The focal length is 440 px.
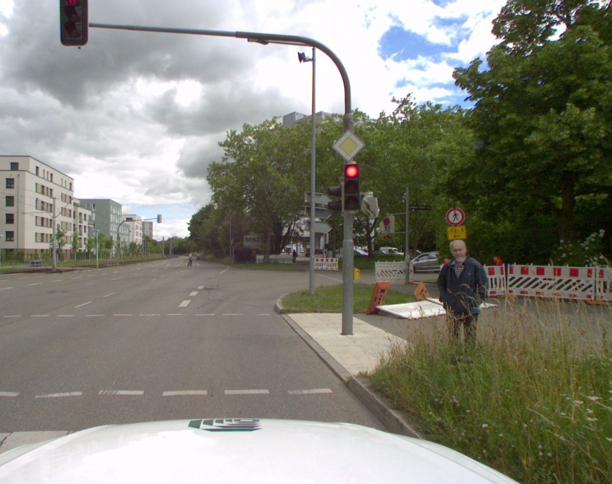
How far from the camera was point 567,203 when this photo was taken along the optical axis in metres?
17.5

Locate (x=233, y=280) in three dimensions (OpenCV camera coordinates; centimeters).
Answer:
(-413, 212, 2369)

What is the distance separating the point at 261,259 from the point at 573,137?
124ft

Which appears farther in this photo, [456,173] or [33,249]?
[33,249]

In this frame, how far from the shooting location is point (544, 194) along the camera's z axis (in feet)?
58.5

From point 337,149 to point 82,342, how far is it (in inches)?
224

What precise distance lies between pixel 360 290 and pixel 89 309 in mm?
9461

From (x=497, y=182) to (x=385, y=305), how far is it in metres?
11.3

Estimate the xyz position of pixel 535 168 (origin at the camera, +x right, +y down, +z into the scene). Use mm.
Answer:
(6903, -2243, 15493)

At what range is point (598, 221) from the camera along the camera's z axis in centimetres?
1772

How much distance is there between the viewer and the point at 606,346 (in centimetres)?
433

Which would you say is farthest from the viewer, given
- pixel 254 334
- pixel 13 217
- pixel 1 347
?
pixel 13 217

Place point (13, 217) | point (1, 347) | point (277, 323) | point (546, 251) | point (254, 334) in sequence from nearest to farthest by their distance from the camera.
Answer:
point (1, 347), point (254, 334), point (277, 323), point (546, 251), point (13, 217)

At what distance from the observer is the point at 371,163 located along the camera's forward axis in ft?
126

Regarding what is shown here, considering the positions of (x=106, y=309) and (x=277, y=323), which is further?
(x=106, y=309)

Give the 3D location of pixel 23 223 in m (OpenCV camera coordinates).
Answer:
(-45.93, -3.11, 63.50)

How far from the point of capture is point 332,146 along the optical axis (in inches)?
310

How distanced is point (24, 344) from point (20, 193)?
71.0 meters

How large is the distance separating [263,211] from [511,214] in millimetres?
30063

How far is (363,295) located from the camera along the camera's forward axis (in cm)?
1494

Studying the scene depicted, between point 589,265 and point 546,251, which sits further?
point 546,251

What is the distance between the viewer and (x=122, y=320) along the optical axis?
31.0 ft

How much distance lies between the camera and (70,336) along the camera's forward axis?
24.7ft
